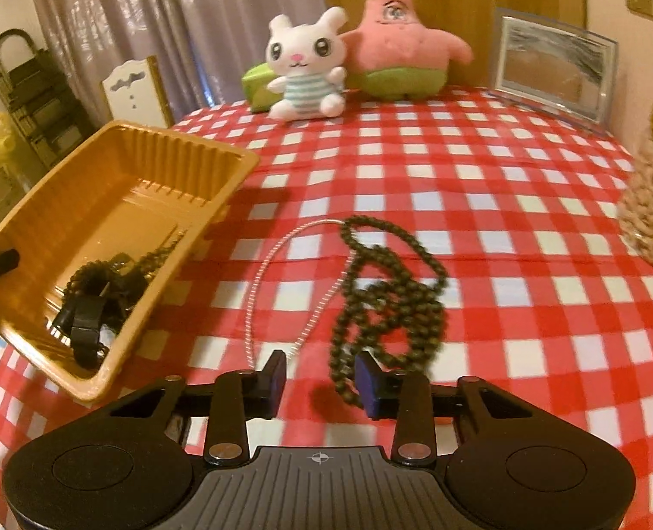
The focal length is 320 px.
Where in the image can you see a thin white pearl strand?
[261, 268]

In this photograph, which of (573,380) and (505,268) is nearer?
(573,380)

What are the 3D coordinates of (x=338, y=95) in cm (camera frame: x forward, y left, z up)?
(44.3, -1.9, 25.7)

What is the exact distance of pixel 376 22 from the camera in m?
0.41

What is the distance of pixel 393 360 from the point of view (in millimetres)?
192

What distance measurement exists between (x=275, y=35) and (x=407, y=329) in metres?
0.48

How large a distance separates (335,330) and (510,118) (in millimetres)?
445

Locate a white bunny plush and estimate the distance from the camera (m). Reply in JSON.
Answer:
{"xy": [305, 65], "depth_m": 0.415}

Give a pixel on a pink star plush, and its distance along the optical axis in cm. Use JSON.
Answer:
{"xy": [400, 44], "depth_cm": 39.8}

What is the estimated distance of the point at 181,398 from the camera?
76 mm

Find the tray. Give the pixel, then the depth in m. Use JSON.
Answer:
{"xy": [105, 190], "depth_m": 0.323}

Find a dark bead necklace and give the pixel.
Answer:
(385, 293)

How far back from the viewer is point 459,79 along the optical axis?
0.52m

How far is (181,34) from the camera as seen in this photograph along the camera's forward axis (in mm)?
1164

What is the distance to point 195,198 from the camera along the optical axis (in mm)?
350

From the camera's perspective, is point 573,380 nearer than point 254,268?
Yes

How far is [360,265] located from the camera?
25.2cm

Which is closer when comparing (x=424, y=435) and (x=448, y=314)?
(x=424, y=435)

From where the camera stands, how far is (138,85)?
1.15 m

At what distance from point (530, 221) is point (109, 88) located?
1.76 m

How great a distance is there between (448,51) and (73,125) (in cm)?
230.7

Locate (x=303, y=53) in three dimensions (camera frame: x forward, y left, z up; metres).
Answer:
(0.401, 0.032, 0.312)
